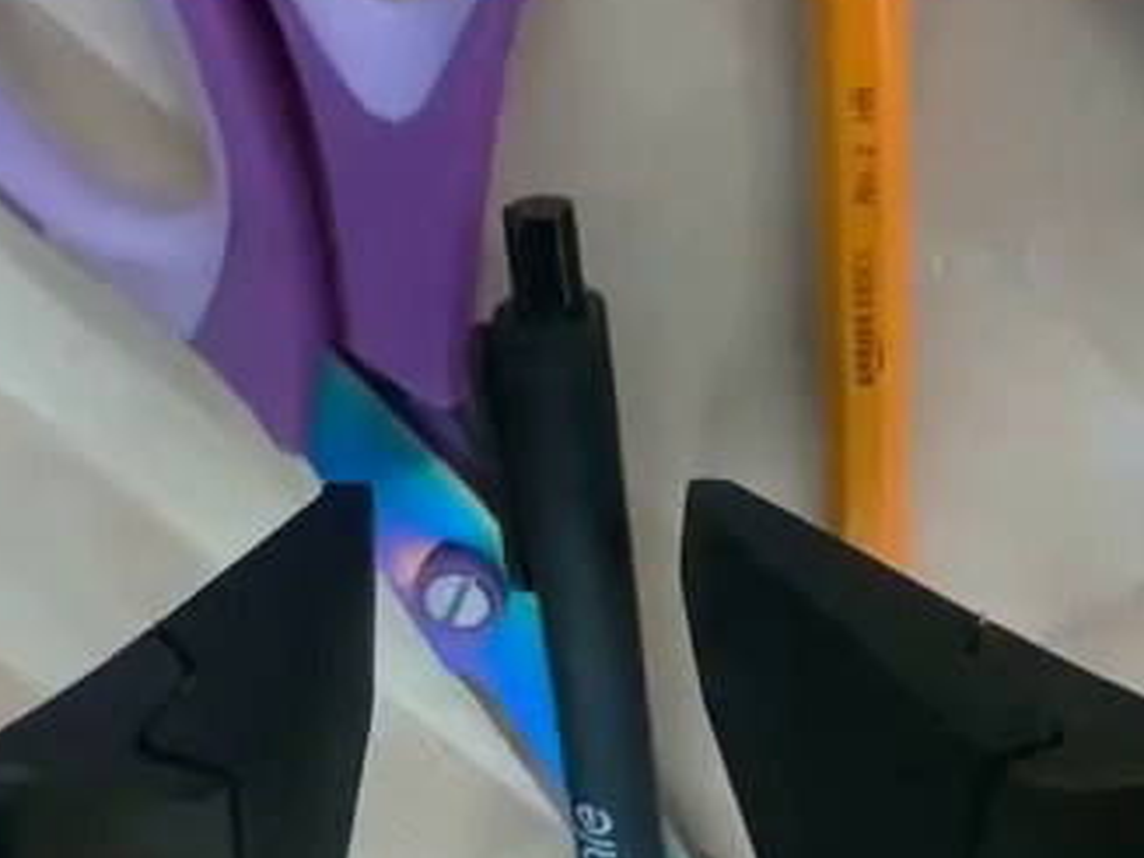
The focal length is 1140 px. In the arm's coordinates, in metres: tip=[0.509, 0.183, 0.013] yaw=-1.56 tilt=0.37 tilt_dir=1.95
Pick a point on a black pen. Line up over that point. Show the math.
Black pen: at (561, 597)
Going straight down, the gripper lands at: (557, 532)
Offset right in the image ≈ 0.001 m
Offset up in the image ≈ -0.007 m
Image right, in the arm's axes = (cos(yaw), sin(yaw)) = (cos(-1.56), sin(-1.56)) = (0.011, -1.000)
Image up, in the arm's axes = (-sin(yaw), cos(yaw)) = (1.000, 0.011)
Move = offset right × image right + offset up × image up = 0.001 × (0.011, -1.000) + (-0.007) × (1.000, 0.011) = (-0.007, -0.001) m
Goal = tip + move = (0.509, 0.183) + (-0.007, -0.001) = (0.502, 0.182) m
Distance to move = √((-0.007)² + (-0.001)²) = 0.007 m
Lined up before the move (within 0.02 m)? 0.007 < 0.02, so yes
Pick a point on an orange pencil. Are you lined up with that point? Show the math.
Orange pencil: at (855, 141)
Going straight down, the gripper lands at: (557, 532)
Offset right in the image ≈ 0.020 m
Offset up in the image ≈ 0.040 m
Image right, in the arm's axes = (cos(yaw), sin(yaw)) = (cos(-1.56), sin(-1.56)) = (0.011, -1.000)
Image up, in the arm's axes = (-sin(yaw), cos(yaw)) = (1.000, 0.011)
Move = offset right × image right + offset up × image up = 0.020 × (0.011, -1.000) + 0.040 × (1.000, 0.011) = (0.040, -0.020) m
Goal = tip + move = (0.509, 0.183) + (0.040, -0.020) = (0.549, 0.163) m
Distance to move = √(0.040² + (-0.020)²) = 0.045 m
Lined up (within 0.02 m)? 0.045 ≥ 0.02, so no
